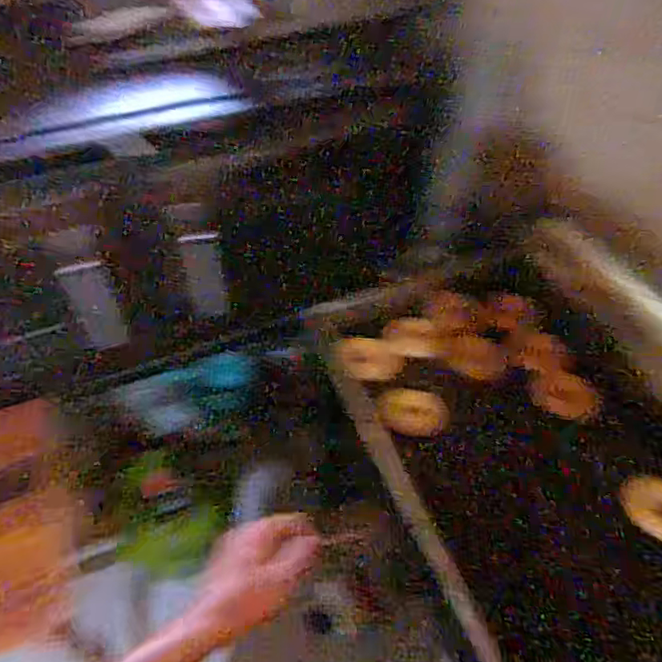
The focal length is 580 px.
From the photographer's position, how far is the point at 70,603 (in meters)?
1.104

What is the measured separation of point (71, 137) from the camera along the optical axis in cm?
93.0

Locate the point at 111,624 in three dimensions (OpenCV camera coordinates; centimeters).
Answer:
(-39.9, 53.2, 113.0)

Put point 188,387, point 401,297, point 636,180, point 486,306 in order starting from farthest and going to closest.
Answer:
point 188,387
point 401,297
point 486,306
point 636,180

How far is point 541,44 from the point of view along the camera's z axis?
0.860 meters

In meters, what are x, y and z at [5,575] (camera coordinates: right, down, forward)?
(-0.554, 0.413, 1.058)

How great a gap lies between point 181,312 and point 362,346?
0.330 m

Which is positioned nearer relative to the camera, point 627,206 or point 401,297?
point 627,206

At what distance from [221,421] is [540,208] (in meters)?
0.651

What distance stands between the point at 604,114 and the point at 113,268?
0.808m

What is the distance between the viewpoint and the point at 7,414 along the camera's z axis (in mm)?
1031

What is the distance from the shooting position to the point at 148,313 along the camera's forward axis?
104.0 centimetres

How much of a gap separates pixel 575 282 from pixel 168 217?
666 millimetres

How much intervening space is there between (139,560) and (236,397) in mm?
360

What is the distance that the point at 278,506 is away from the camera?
1.033 m

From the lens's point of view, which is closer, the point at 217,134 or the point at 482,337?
the point at 482,337

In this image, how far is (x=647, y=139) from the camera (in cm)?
69.8

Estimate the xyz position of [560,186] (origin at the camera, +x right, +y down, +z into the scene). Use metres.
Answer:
(0.332, -0.210, 0.810)

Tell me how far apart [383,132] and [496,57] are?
0.218m

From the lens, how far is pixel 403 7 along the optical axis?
96.8 cm

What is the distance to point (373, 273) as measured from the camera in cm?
99.8

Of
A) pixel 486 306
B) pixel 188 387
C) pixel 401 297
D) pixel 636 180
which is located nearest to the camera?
pixel 636 180

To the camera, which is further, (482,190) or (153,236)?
(153,236)
